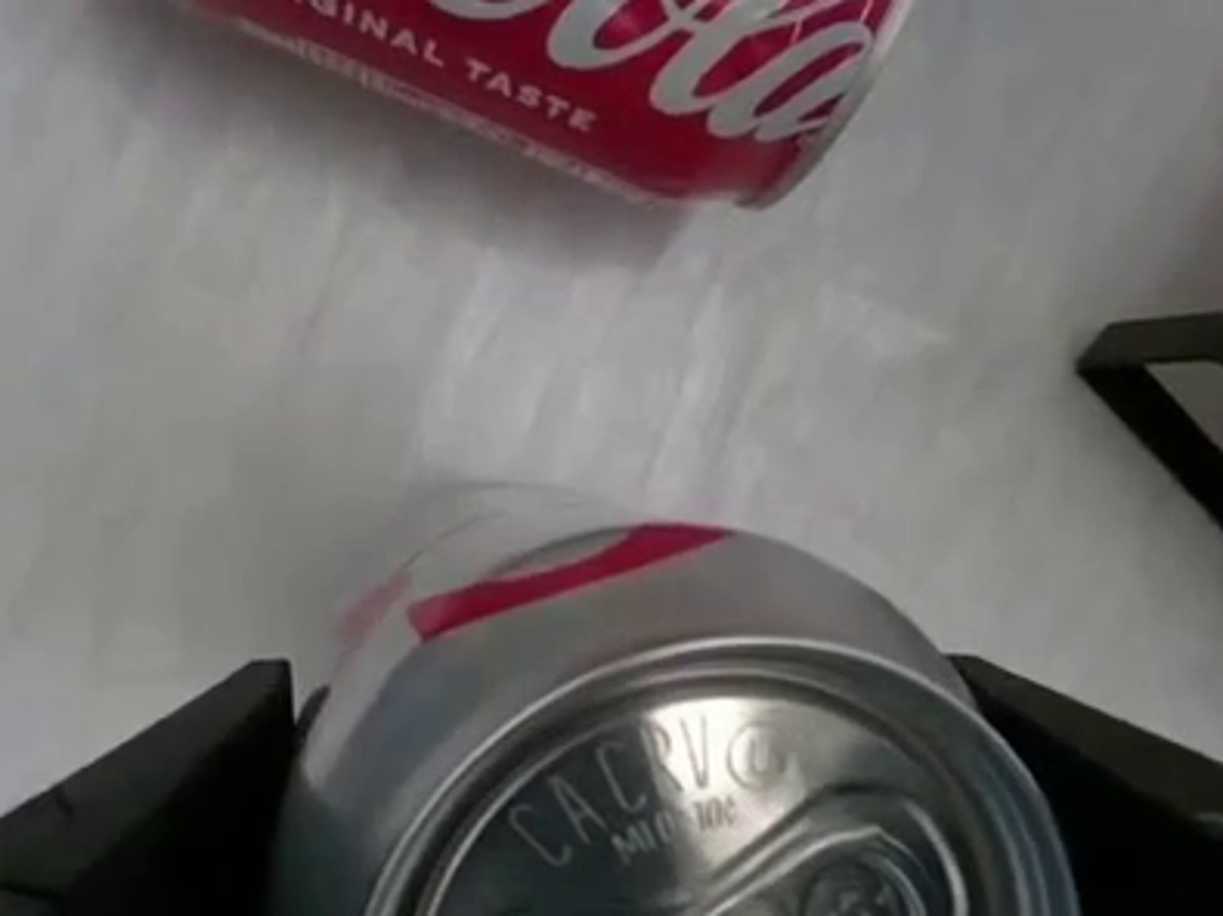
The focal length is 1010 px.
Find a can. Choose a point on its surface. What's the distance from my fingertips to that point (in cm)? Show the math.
Where the fingertips would meet: at (617, 732), depth ≈ 10.9 cm
Can: at (673, 871), depth ≈ 6.7 cm
Ahead = object depth − fingertip depth = 6.7 − 10.9 = -4.2 cm
Right of the fingertips ≈ 0.0 cm
Down from the fingertips ≈ 0.2 cm
Straight-line distance = √(ahead² + right² + down²) = √((-4.2)² + 0.0² + 0.2²) = 4.2 cm
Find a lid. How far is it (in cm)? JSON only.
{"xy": [735, 914], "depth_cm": 6.7}
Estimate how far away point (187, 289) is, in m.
0.175
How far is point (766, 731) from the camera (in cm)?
6.9
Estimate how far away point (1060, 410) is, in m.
0.208
